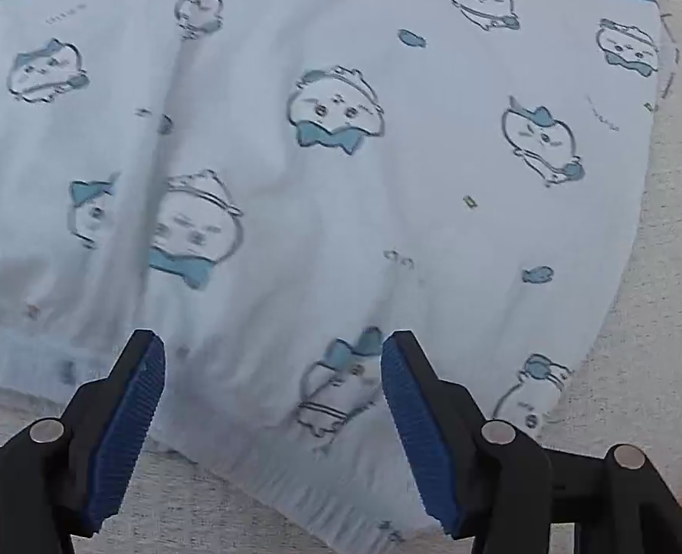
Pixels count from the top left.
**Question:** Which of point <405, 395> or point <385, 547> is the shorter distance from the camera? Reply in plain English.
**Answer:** From the camera's viewpoint, the closer of point <405, 395> and point <385, 547> is point <405, 395>.

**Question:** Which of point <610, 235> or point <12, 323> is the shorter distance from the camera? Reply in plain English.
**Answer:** From the camera's viewpoint, the closer of point <610, 235> and point <12, 323> is point <12, 323>.

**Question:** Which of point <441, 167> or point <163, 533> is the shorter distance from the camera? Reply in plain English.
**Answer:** From the camera's viewpoint, the closer of point <441, 167> and point <163, 533> is point <163, 533>.

